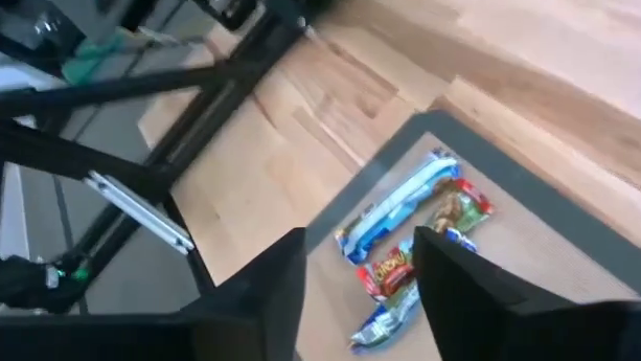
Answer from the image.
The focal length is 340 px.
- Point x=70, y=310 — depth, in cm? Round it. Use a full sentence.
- Relative to the camera, point x=70, y=310 sits at a depth of 57 cm.
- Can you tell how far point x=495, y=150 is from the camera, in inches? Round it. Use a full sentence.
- Point x=495, y=150 sits 12 in from the camera.
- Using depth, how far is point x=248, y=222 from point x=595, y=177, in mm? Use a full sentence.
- Going straight from point x=248, y=222 to point x=595, y=177 covers 358 mm.
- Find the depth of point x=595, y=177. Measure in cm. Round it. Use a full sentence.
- Point x=595, y=177 has a depth from the camera of 26 cm.
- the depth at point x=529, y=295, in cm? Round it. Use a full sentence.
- From where the picture was taken, point x=529, y=295 is about 6 cm away.
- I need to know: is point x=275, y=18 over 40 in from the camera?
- nope
